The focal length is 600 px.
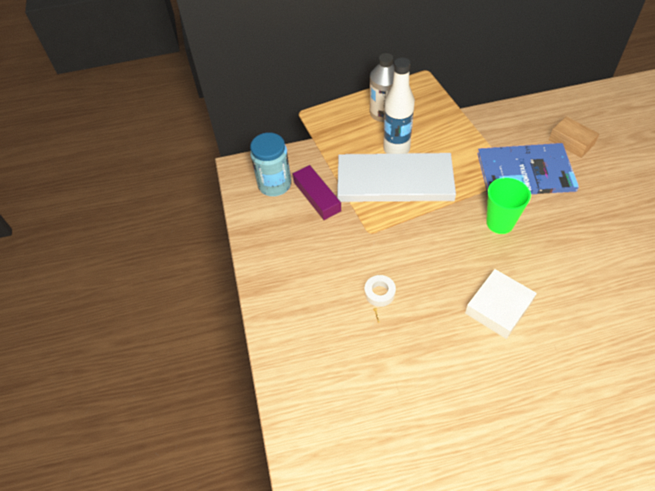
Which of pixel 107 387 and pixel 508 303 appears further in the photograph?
pixel 107 387

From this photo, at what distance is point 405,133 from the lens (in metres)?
1.266

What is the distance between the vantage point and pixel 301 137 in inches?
71.92

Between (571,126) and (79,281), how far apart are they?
5.786 ft

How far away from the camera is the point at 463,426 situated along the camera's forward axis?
97.7cm

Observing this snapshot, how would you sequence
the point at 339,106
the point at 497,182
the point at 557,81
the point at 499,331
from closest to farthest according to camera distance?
the point at 499,331 < the point at 497,182 < the point at 339,106 < the point at 557,81

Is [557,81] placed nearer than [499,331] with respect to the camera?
No

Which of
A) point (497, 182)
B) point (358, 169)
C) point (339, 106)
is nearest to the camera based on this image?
point (497, 182)

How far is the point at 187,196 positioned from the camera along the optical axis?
2.431m

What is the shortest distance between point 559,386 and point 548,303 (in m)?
0.161

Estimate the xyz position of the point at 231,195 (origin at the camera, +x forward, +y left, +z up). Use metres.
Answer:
(1.282, 0.206, 0.106)

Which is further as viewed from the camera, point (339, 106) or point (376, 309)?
point (339, 106)

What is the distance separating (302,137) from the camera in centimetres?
182.8

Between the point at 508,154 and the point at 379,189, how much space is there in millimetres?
299

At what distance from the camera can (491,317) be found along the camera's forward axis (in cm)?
105.0

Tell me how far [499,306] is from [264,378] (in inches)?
17.02

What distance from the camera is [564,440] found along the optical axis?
0.957 metres

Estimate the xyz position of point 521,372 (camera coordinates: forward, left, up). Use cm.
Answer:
(102.5, -33.2, -21.8)

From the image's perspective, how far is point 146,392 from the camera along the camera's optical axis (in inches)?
77.13

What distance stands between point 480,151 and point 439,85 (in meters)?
0.245

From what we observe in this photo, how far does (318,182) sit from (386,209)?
153mm

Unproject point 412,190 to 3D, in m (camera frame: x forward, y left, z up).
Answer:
(1.235, -0.175, 0.114)

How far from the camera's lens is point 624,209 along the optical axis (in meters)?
1.212
